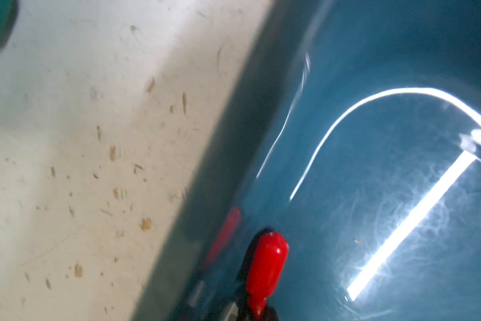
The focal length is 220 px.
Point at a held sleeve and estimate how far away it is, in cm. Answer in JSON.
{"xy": [265, 267], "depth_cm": 8.8}
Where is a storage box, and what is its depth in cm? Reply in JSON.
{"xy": [421, 253], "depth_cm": 8.5}
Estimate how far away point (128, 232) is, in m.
0.102
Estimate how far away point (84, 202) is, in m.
0.102
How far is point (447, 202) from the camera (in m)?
0.080
